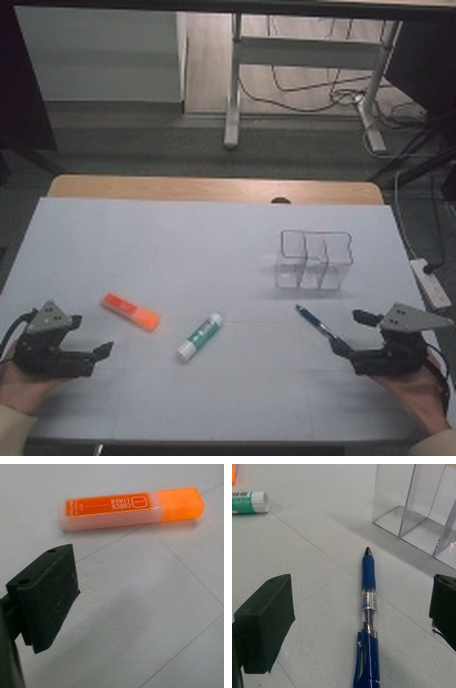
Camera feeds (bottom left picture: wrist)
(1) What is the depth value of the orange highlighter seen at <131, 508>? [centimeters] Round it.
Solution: 16cm.
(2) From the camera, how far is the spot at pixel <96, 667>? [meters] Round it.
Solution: 0.12m.
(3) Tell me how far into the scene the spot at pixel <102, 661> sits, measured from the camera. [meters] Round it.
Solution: 0.12m.
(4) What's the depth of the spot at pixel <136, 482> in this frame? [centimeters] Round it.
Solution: 19cm.
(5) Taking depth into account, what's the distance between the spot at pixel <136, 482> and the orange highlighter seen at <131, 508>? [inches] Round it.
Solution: 2in.
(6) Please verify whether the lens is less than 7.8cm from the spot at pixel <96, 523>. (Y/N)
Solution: N.
